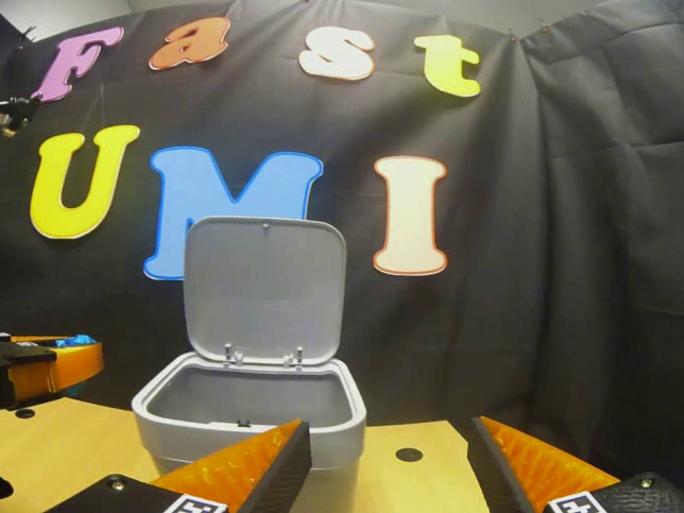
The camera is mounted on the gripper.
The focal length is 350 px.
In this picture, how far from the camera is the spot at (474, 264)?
73.0 centimetres

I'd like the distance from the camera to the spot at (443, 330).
71.8 centimetres

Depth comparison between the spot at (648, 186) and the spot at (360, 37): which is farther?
the spot at (360, 37)

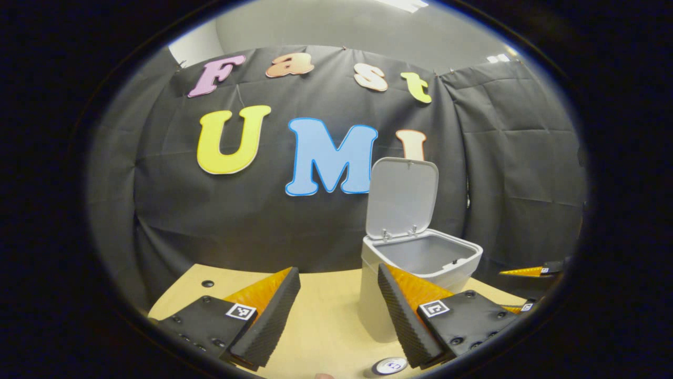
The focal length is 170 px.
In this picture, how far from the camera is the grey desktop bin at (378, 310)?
25.7 centimetres

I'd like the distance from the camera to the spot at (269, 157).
60.1 centimetres

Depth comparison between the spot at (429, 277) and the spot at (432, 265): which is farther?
the spot at (432, 265)

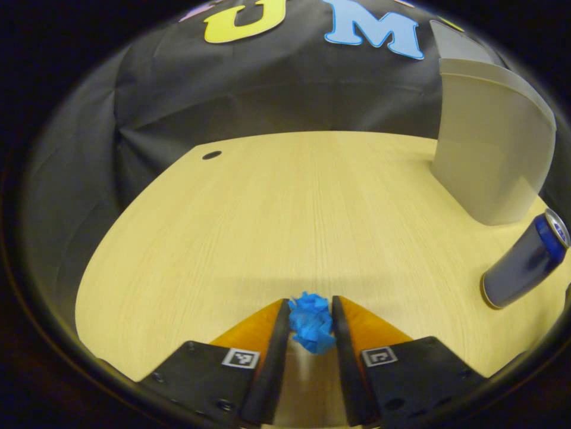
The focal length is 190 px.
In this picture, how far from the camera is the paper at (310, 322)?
11.0 centimetres

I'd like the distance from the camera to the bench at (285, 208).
25.7 centimetres

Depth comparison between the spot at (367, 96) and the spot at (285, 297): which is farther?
the spot at (367, 96)

